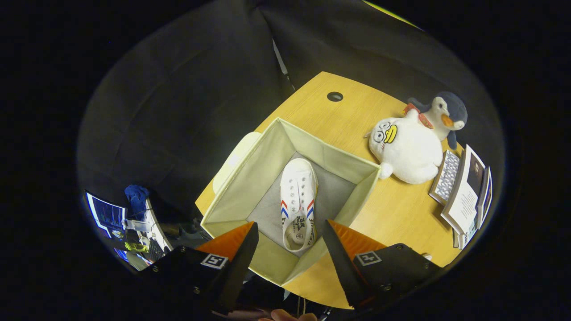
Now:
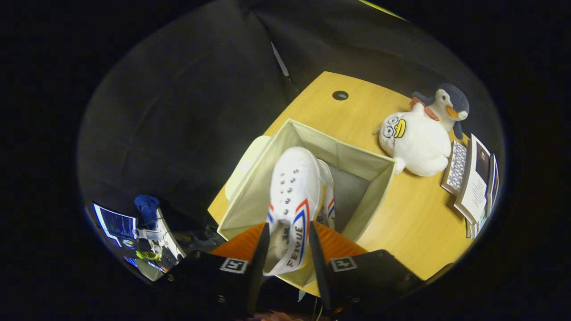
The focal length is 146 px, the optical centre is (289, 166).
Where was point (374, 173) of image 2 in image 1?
[359, 177]
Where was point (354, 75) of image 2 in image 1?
[352, 77]
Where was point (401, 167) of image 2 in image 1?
[388, 173]
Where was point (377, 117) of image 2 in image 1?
[369, 121]
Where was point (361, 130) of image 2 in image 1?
[352, 133]
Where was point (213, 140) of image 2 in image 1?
[205, 133]
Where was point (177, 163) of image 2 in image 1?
[169, 155]
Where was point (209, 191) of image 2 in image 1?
[198, 184]
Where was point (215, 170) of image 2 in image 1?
[205, 163]
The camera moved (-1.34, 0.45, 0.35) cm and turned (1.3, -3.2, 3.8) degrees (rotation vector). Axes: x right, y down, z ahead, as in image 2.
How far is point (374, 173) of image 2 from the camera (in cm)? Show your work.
Same point in image 1: (359, 177)
Lens distortion: too large to triangulate
Depth: about 24.9 cm
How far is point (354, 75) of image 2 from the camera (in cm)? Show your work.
Same point in image 1: (352, 77)
Lens distortion: too large to triangulate
Depth: about 48.7 cm
